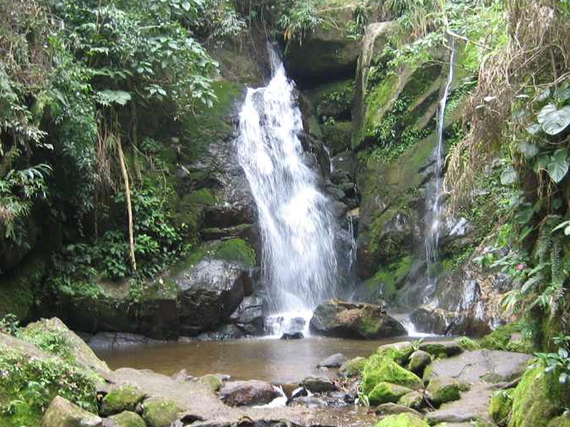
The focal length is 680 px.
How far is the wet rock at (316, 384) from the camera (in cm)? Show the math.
Endpoints: (300, 384), (337, 385)
Actual size ≈ 40.8 cm
Apparent size = sqrt((337 - 300)^2 + (385 - 384)^2) = 37 px
Distance from the camera = focal length * actual size / apparent size = 680 * 40.8 / 37 = 749.8 cm
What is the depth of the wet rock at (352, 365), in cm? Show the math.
Endpoints: (338, 371), (366, 360)
Actual size ≈ 36.1 cm
Apparent size = sqrt((366 - 338)^2 + (371 - 360)^2) = 30 px
Distance from the camera = focal length * actual size / apparent size = 680 * 36.1 / 30 = 818.3 cm
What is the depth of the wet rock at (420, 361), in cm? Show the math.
Endpoints: (425, 351), (412, 372)
Actual size ≈ 27.8 cm
Apparent size = sqrt((425 - 412)^2 + (372 - 351)^2) = 25 px
Distance from the camera = focal length * actual size / apparent size = 680 * 27.8 / 25 = 756.2 cm
